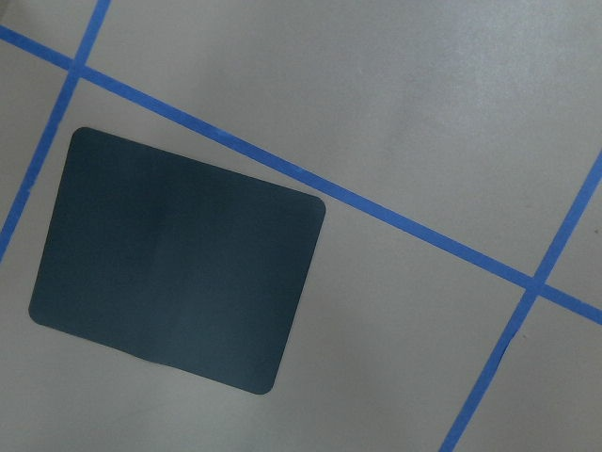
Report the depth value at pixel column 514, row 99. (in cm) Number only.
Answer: 32.3
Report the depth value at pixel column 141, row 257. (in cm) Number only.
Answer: 34.6
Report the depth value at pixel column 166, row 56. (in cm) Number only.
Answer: 33.5
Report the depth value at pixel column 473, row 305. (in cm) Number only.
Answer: 33.5
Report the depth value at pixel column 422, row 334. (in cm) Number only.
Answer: 33.8
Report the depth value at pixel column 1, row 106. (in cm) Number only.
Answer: 34.4
